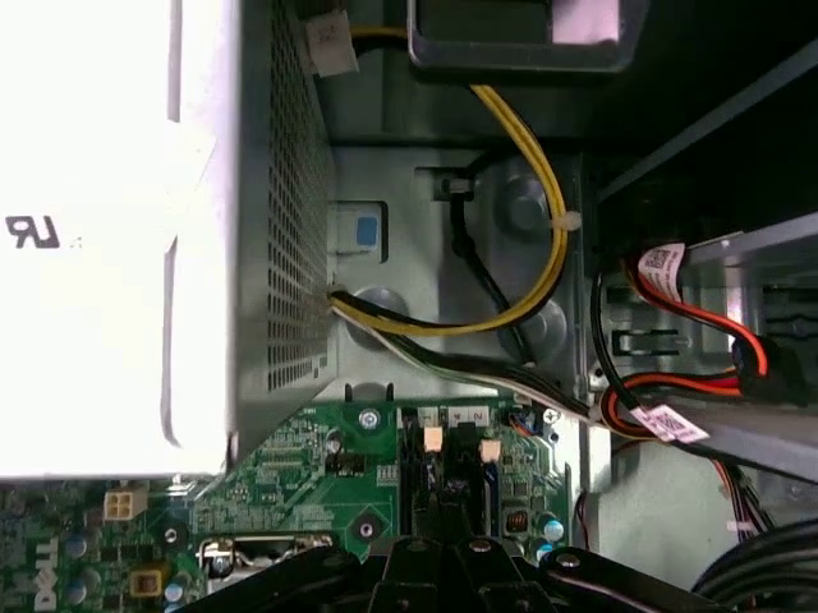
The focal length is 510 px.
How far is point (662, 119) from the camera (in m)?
0.184
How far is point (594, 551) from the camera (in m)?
0.216
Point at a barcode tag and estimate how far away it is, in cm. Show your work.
Position in the image: (660, 262)
Endpoints: (638, 268), (677, 271)
Apparent span = √((677 - 638)² + (271 - 268)²) = 39 px
Real span ≈ 1.2 cm
Depth = focal length · real span / apparent span = 510 · 1.2 / 39 = 15.7 cm
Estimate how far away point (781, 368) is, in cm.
13.3
